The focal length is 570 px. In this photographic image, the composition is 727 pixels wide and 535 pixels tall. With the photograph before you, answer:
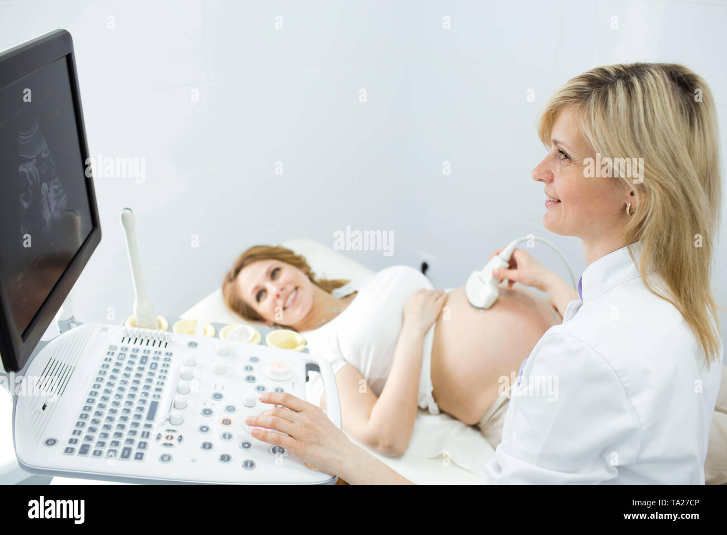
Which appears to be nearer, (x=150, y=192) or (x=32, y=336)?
(x=32, y=336)

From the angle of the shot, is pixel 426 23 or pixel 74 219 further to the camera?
pixel 426 23

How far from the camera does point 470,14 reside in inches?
81.5

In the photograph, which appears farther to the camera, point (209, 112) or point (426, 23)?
point (426, 23)

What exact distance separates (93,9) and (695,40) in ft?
5.32

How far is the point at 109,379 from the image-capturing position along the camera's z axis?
0.87 meters

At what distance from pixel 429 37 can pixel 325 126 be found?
0.54 metres

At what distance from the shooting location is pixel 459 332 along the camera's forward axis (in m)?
1.54

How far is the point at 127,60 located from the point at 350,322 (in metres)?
0.99

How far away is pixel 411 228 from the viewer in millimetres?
2633

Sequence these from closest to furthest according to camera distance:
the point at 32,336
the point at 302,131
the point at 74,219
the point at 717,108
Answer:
1. the point at 32,336
2. the point at 74,219
3. the point at 717,108
4. the point at 302,131

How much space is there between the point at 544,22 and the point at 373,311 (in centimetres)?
111

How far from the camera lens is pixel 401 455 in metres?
1.39

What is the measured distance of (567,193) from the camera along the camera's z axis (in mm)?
999

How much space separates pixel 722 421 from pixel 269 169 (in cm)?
164

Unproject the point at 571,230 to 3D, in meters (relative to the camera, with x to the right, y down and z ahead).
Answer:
(0.37, -0.07, 1.02)

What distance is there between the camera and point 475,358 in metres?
1.48

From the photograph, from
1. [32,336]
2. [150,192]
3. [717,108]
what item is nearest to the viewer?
[32,336]

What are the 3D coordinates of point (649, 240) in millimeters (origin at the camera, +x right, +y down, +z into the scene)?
(456, -42, 906)

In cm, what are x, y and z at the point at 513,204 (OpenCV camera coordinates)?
(56, -24, 212)

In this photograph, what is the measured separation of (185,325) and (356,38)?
4.87 feet

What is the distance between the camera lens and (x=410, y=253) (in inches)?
105

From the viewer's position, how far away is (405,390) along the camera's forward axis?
1402mm
